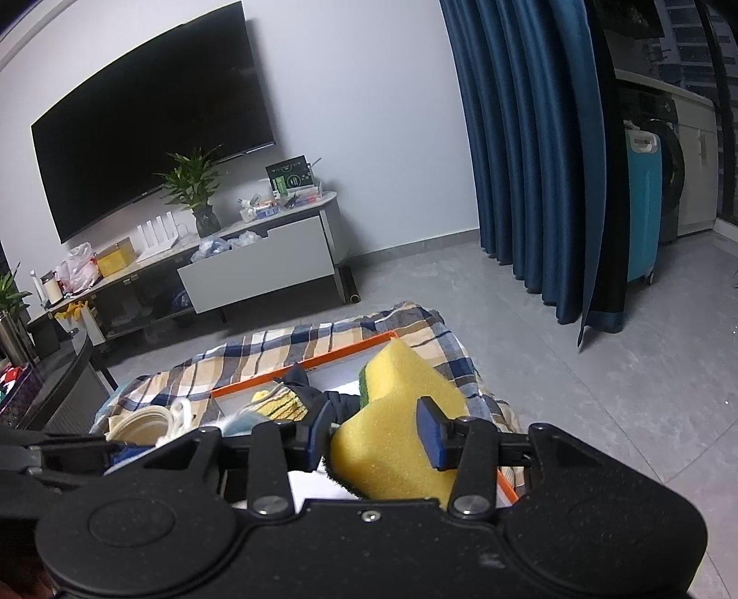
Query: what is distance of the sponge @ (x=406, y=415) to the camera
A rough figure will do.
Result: Its depth is about 132 millimeters.
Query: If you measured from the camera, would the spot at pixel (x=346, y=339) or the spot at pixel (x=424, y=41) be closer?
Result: The spot at pixel (x=346, y=339) is nearer the lens.
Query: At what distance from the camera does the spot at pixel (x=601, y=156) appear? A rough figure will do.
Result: I'd estimate 615 millimeters.
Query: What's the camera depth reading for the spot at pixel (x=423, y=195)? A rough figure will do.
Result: It's 1627 millimeters away.
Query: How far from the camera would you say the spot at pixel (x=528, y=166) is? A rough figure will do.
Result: Somewhere near 976 millimeters.
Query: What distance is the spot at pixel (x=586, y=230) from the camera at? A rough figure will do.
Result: Roughly 782 millimeters from the viewpoint.
